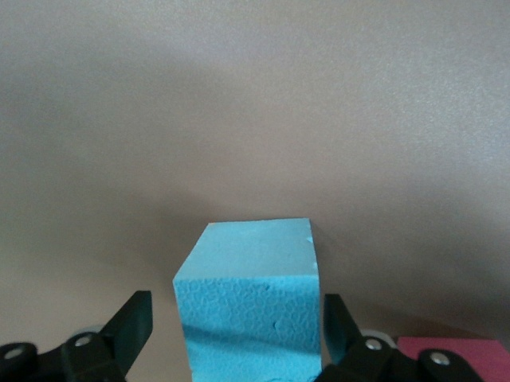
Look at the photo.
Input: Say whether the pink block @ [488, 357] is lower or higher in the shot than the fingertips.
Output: lower
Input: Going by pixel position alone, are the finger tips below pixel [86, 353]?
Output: no
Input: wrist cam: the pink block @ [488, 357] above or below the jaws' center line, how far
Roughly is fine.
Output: down 0.03 m
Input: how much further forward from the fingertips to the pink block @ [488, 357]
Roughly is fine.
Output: around 0.01 m
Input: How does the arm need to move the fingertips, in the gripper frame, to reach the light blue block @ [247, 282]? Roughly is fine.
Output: right 0.01 m, up 0.03 m and back 0.04 m
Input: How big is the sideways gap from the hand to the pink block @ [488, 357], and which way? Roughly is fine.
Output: right 0.14 m
